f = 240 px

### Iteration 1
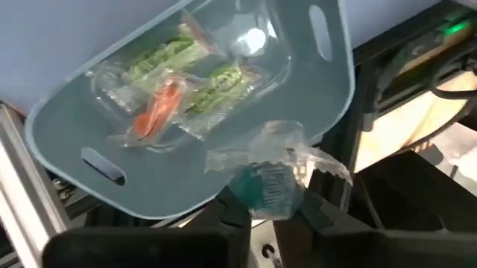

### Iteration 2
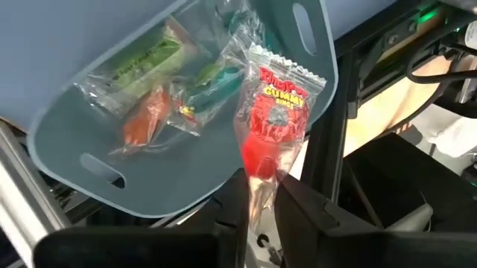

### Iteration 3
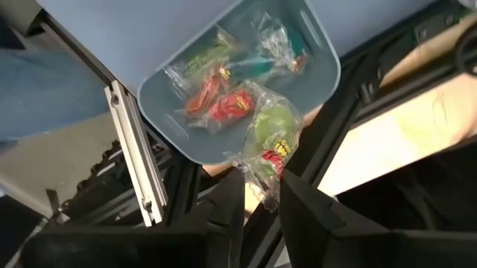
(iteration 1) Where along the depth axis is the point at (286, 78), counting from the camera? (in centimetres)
18.1 centimeters
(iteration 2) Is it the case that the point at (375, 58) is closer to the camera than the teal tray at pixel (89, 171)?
nope

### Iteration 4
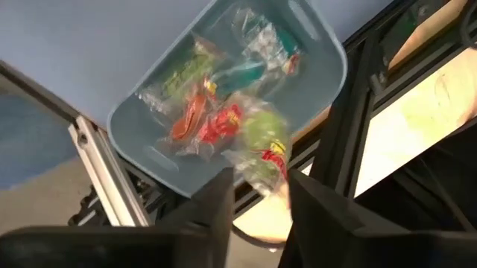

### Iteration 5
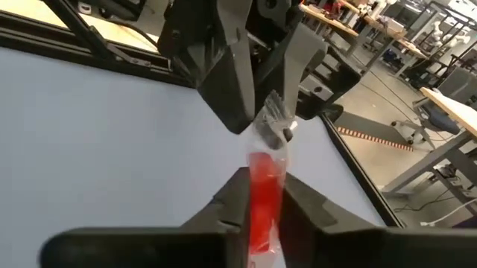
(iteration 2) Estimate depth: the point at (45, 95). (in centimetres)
14.7 centimeters

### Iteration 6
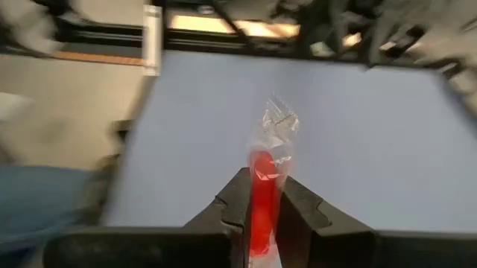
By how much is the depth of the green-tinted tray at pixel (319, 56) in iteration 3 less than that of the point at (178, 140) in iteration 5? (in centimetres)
17.3 centimeters
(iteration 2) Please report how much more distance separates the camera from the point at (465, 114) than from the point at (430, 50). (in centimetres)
8.8 centimeters
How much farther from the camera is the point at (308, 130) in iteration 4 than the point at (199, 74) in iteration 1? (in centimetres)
8.8 centimeters
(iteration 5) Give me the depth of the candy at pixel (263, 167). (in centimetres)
9.2 centimeters
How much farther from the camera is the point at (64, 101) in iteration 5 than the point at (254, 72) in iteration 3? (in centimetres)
9.9 centimeters
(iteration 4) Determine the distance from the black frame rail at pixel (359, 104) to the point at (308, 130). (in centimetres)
8.9 centimeters
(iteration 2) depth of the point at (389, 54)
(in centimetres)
22.6 centimeters
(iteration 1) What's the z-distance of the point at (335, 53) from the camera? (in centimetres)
13.0 centimeters
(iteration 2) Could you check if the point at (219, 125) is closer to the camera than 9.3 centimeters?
nope
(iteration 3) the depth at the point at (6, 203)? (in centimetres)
129.7 centimeters
